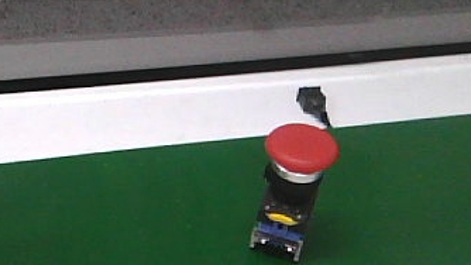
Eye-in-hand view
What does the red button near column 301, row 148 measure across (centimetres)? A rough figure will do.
4 cm
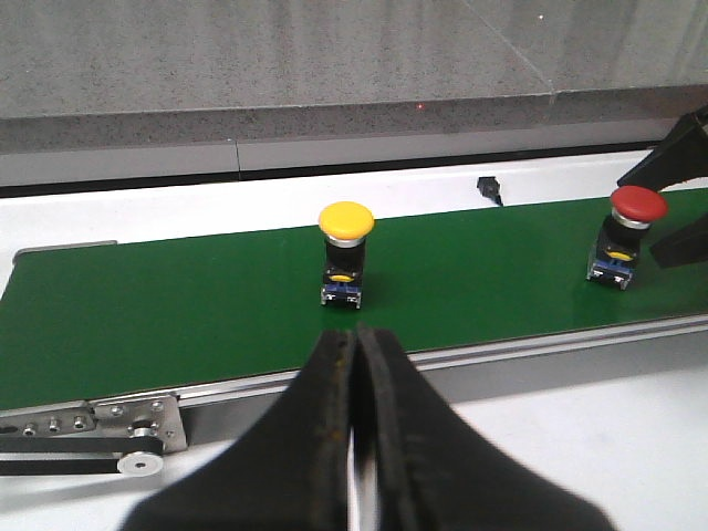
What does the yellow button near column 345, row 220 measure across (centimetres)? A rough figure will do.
4 cm
